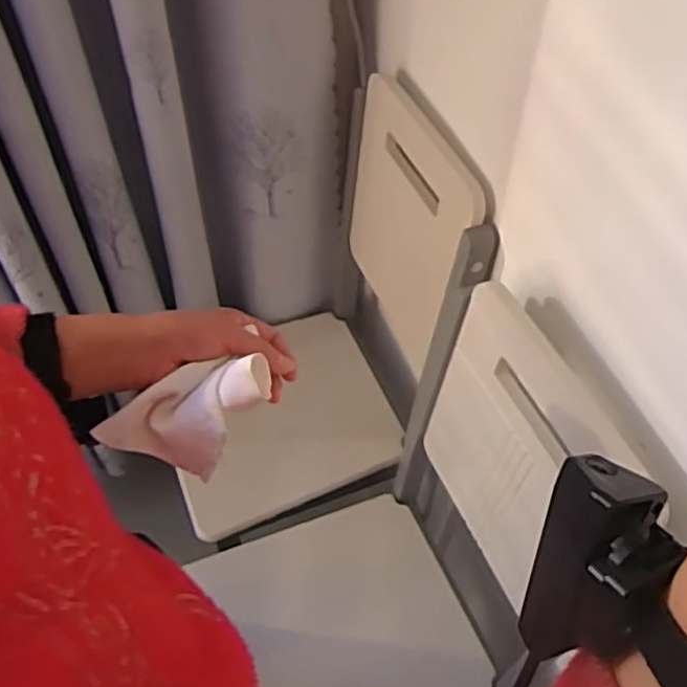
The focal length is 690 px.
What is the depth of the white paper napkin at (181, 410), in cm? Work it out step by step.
Edges: (127, 452), (260, 353)
Physical span ~ 11.8 cm
Span in the image = sqrt((260 - 127)**2 + (452 - 353)**2) = 166 px
Depth = focal length * physical span / span in the image = 690 * 11.8 / 166 = 49.0 cm
